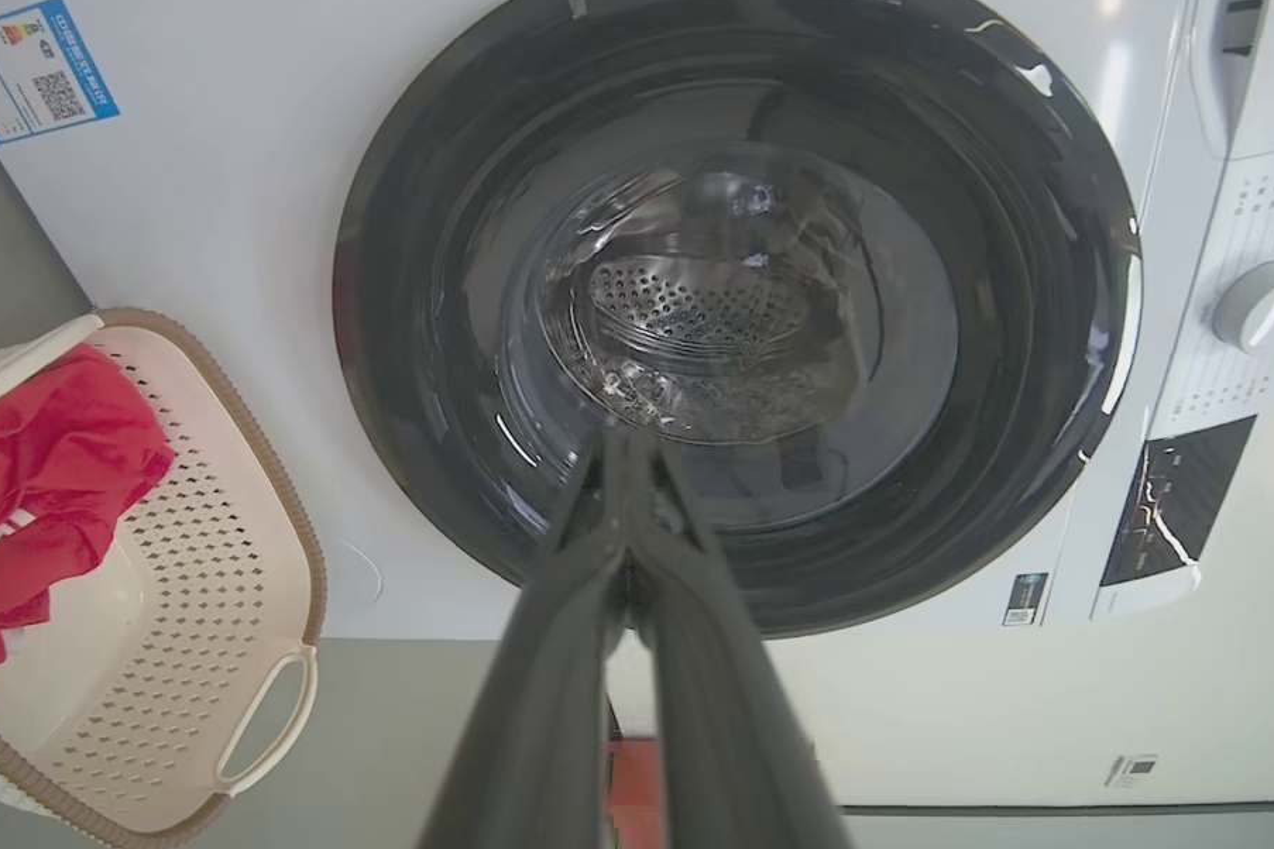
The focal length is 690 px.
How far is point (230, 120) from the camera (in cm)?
41.9
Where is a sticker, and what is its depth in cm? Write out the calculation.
Position in the image: (19, 64)
Edge pixels: (4, 16), (44, 131)
Span in pixels = sqrt((44 - 4)^2 + (131 - 16)^2) = 122 px
Physical span: about 7.1 cm
Depth = focal length * physical span / span in pixels = 690 * 7.1 / 122 = 40.2 cm
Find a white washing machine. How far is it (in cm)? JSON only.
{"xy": [821, 162], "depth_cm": 39.8}
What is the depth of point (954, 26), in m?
0.316
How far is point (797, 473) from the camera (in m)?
0.530
